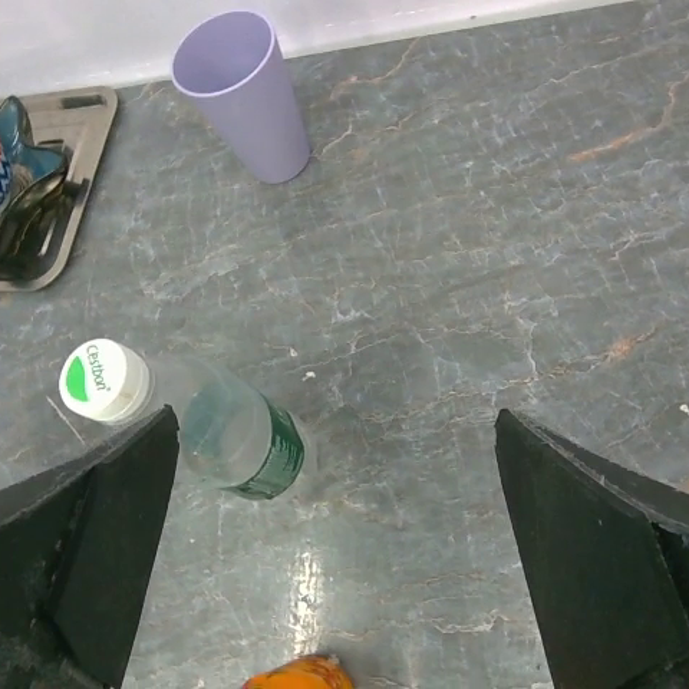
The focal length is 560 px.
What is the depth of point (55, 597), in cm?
8.6
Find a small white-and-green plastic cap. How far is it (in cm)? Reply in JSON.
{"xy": [105, 379], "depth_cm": 22.1}
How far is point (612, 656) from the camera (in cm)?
8.7
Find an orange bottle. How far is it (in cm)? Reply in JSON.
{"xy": [312, 671], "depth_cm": 32.2}
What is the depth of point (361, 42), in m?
0.57
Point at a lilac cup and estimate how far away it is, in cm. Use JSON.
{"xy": [228, 68], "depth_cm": 47.3}
